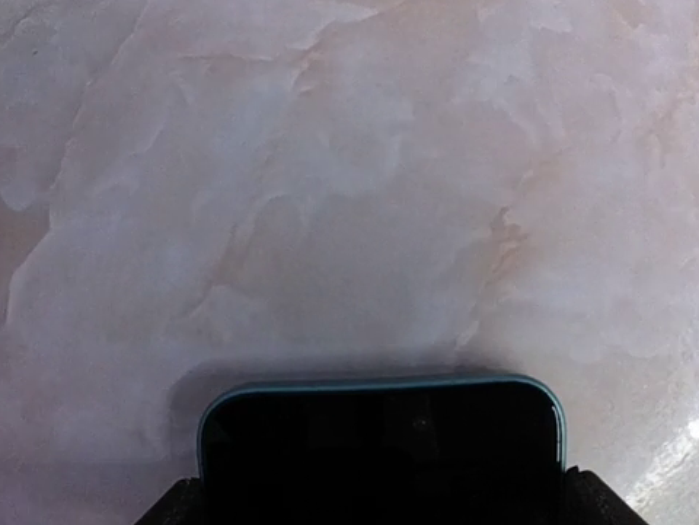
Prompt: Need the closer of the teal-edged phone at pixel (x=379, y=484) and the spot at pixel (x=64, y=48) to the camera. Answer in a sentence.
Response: The teal-edged phone at pixel (x=379, y=484) is closest.

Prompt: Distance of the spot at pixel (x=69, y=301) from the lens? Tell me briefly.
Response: Somewhere near 10.5 cm.

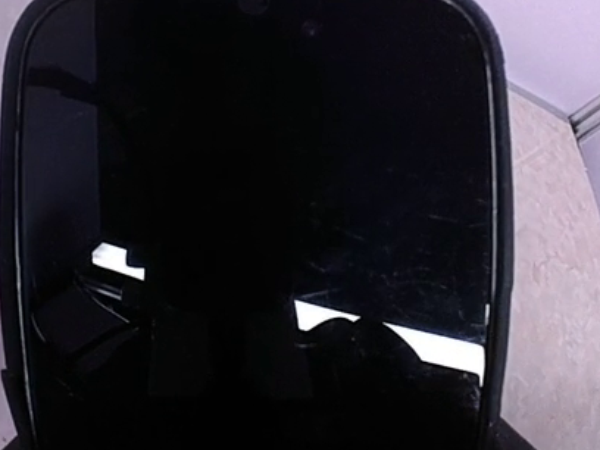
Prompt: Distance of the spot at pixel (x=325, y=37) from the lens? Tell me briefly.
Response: Somewhere near 7.3 cm.

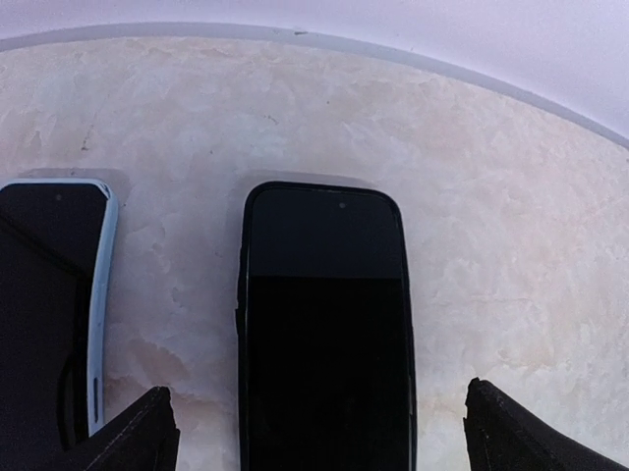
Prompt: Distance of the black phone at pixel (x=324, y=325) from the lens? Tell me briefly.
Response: Somewhere near 14.2 cm.

